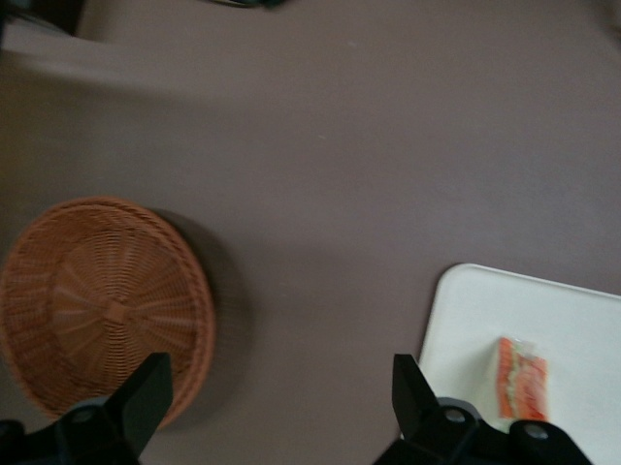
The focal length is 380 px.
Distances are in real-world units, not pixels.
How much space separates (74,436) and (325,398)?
401mm

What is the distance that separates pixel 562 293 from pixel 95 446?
0.46 meters

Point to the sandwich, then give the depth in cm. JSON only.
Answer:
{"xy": [522, 379], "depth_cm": 36.8}

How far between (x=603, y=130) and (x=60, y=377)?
2.329 feet

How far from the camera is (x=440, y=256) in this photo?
0.43m

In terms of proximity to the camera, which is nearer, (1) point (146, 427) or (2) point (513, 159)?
(1) point (146, 427)

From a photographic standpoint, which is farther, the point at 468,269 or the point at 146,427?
the point at 468,269

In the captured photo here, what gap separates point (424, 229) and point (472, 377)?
17.8 cm

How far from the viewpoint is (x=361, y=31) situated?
0.43 meters

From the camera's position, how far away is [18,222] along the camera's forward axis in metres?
0.52

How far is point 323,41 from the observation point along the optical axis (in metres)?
0.44

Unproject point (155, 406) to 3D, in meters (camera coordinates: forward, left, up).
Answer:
(0.131, 0.055, -0.059)

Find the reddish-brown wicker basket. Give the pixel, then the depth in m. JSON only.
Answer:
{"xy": [102, 309], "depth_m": 0.486}

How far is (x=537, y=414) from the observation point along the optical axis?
33.0cm

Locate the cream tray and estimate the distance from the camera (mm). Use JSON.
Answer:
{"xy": [562, 319], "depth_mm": 410}

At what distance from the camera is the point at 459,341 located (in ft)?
1.41

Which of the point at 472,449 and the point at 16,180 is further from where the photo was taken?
the point at 16,180

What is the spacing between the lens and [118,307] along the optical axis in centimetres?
48.1

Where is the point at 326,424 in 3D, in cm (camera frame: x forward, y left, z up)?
(46.1, -1.6, -23.1)

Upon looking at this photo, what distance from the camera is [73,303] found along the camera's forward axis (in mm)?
496
